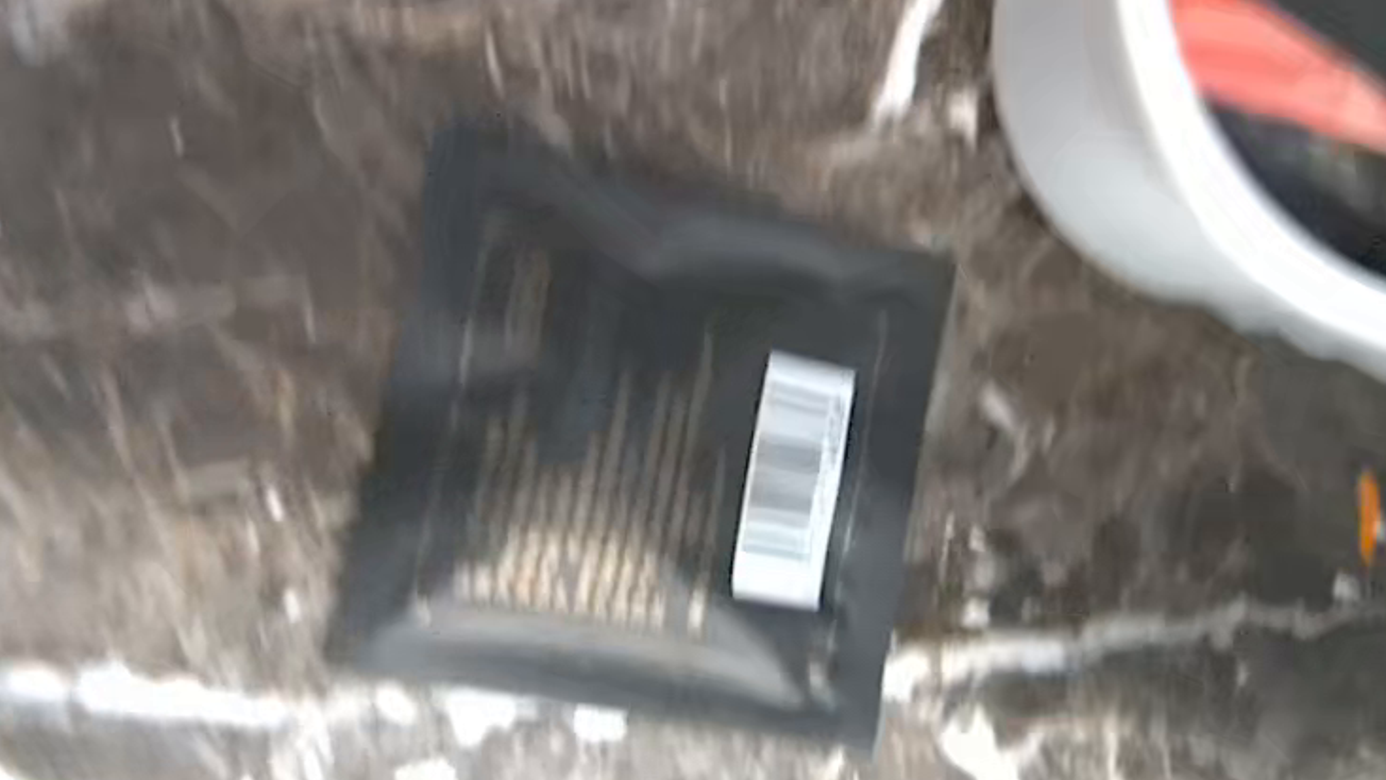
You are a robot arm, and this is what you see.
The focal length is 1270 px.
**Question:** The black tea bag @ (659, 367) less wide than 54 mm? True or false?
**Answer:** False

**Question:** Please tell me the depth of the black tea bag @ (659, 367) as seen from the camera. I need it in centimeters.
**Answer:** Roughly 20.2 cm

